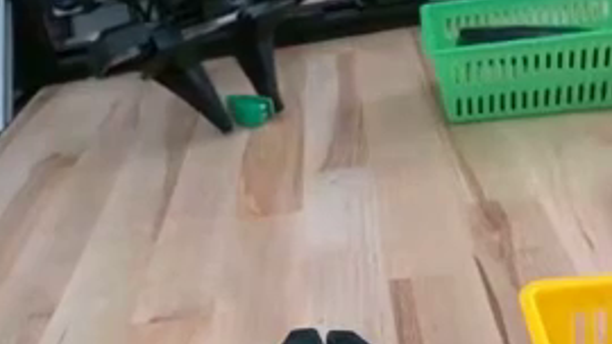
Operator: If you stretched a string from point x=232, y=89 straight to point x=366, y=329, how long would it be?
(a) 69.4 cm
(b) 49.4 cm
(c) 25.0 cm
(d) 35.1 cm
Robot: d
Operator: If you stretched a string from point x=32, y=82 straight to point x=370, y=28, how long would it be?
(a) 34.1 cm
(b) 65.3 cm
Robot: a
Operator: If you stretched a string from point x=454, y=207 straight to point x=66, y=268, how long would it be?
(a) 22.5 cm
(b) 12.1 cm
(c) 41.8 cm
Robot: a
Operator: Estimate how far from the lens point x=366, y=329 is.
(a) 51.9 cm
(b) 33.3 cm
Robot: b
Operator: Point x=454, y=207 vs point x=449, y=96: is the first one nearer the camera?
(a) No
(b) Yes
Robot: b
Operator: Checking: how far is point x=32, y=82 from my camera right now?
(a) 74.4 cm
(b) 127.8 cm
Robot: a
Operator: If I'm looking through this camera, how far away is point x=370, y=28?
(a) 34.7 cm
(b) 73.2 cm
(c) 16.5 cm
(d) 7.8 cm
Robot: b
